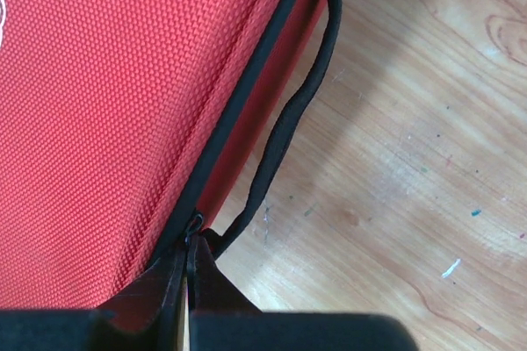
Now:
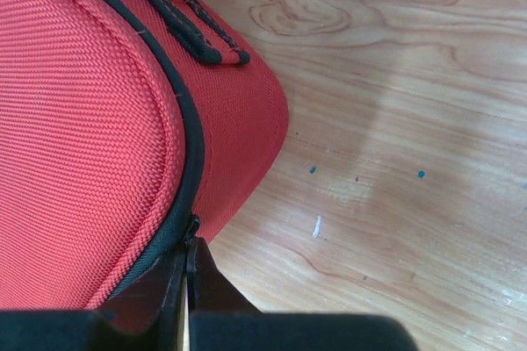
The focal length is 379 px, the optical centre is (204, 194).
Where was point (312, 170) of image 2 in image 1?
[474, 213]
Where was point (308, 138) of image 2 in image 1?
[488, 179]
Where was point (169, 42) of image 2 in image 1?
out of view
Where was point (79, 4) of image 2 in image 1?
out of view
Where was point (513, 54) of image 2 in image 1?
out of view
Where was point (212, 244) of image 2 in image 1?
[312, 254]
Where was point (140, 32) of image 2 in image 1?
out of view
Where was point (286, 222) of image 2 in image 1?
[417, 255]
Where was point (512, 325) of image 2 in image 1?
out of view
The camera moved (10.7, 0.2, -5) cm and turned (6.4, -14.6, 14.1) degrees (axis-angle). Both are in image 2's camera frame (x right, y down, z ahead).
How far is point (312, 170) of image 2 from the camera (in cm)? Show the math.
Same point in image 1: (474, 213)
Lens distortion: small
With the camera's turn undone = (474, 213) rotated by (-6.4, 14.6, -14.1) degrees = (658, 168)
Parallax in x = 658 - 312 = 346 px
Pixels from centre = 658 - 204 = 454 px
Depth = (focal length * move right - pixels from centre * move ahead) / parallax = (379 * 10.7 - 454 * (-5)) / 346 = (4055.3 - (-2270)) / 346 = 6325.3 / 346 = 18.3 cm
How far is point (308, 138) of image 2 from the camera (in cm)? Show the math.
Same point in image 1: (488, 179)
Lens distortion: small
With the camera's turn undone = (488, 179) rotated by (-6.4, 14.6, -14.1) degrees = (662, 122)
Parallax in x = 662 - 308 = 354 px
Pixels from centre = 662 - 204 = 458 px
Depth = (focal length * move right - pixels from centre * move ahead) / parallax = (379 * 10.7 - 458 * (-5)) / 354 = (4055.3 - (-2290)) / 354 = 6345.3 / 354 = 17.9 cm
